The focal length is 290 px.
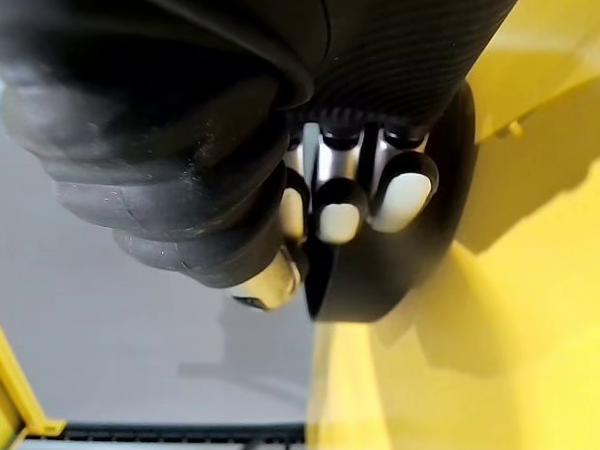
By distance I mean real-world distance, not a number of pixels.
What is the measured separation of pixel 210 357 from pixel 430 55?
0.738m

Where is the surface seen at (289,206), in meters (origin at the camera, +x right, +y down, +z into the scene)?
(-0.004, -0.006, 0.100)

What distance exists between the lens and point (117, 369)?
27.26 inches

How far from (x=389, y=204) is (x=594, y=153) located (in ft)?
0.221

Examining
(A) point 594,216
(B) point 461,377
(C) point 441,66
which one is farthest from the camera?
(B) point 461,377

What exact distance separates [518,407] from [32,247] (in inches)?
29.96

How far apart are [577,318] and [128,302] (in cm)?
70.1

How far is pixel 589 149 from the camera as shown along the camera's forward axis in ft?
0.327

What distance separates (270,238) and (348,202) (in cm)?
4.0

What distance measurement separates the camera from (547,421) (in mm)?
103

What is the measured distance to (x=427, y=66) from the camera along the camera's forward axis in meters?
0.069

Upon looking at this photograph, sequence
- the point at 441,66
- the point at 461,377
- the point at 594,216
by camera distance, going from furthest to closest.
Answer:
the point at 461,377 → the point at 594,216 → the point at 441,66

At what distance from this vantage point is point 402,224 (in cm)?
11.9

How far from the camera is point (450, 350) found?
0.162 metres

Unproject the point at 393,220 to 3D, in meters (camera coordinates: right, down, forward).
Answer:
(0.037, -0.002, 0.116)

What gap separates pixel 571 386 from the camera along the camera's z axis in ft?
0.315

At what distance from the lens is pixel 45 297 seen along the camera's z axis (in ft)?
1.999

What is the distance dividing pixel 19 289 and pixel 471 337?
0.829 m

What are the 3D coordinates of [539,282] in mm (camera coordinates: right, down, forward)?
(92, 22, 113)

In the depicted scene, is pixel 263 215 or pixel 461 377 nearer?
pixel 263 215

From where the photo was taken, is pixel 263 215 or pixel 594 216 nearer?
pixel 263 215

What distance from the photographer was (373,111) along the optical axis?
0.083 m
